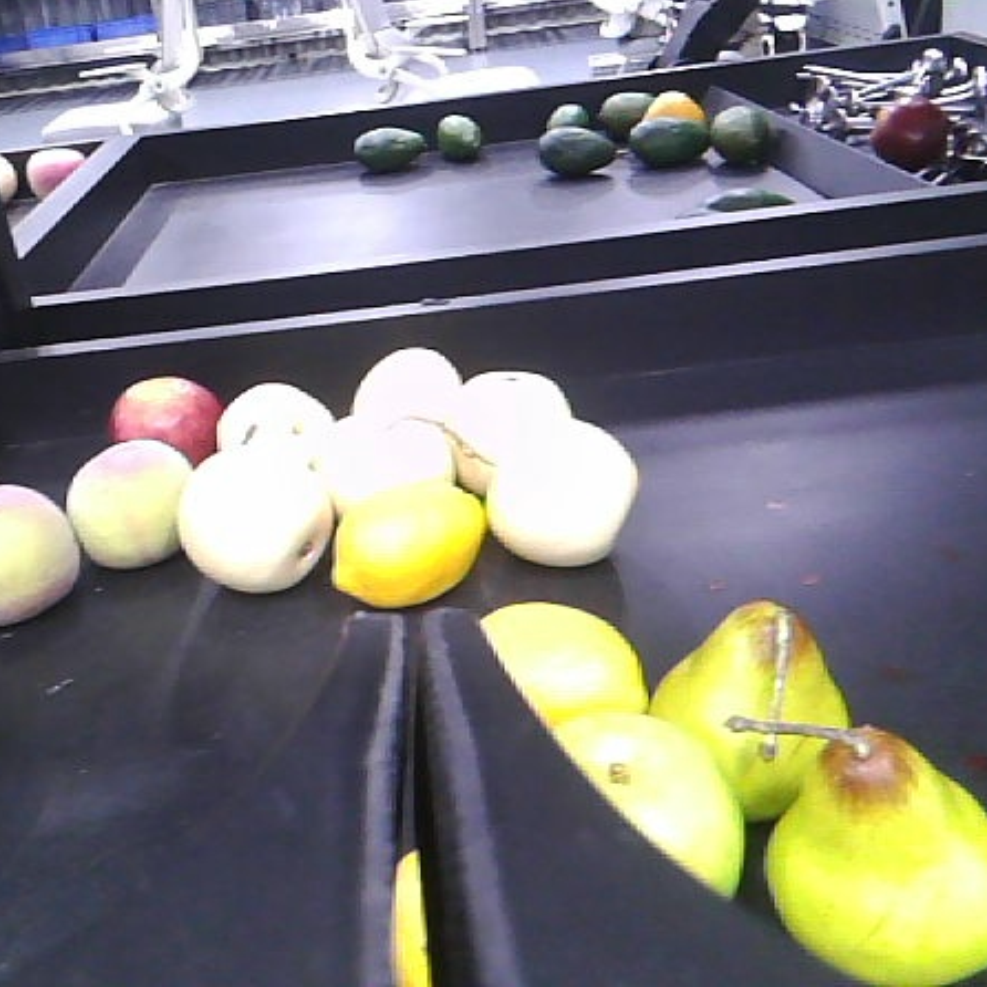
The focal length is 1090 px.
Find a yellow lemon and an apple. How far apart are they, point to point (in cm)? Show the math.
Yellow lemon: at (671, 102), depth ≈ 139.2 cm
Apple: at (122, 499), depth ≈ 64.4 cm
Offset across the image ≈ 67.8 cm
Depth offset = 139.2 - 64.4 = 74.8 cm
Straight-line distance = √(offset across the image² + depth offset²) = √(67.8² + 74.8²) = 101.0 cm
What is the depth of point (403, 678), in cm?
10.1
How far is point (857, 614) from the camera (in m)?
0.547
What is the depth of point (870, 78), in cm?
150.3
